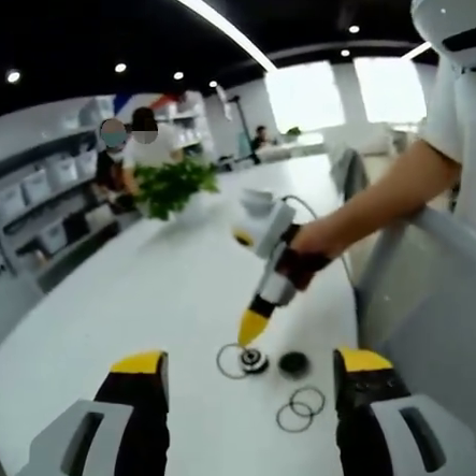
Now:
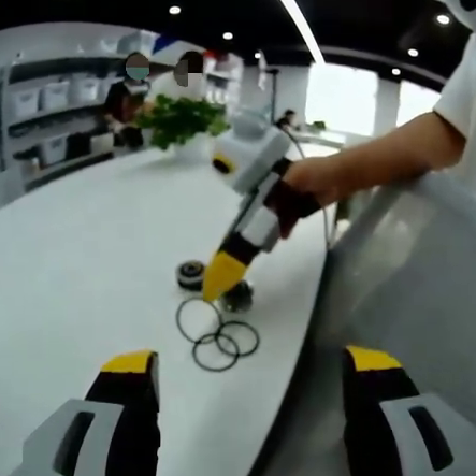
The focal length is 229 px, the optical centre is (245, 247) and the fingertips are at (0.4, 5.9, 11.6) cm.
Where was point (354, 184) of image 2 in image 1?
[356, 235]
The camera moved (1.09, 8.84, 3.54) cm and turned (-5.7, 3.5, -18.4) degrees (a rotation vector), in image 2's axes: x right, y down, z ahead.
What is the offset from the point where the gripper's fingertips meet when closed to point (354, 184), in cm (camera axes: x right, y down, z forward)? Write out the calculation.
Same point in image 1: (356, 235)
Lens distortion: too large to triangulate
Estimated depth ≈ 24.3 cm
Right of the camera ≈ 12.9 cm
Down from the camera ≈ -7.5 cm
From the fingertips = (right, down, depth) - fingertips = (12.9, -7.5, 24.3) - (0.4, 5.9, 11.6) = (12.5, -13.4, 12.7) cm
Is that point where the fingertips would close? no
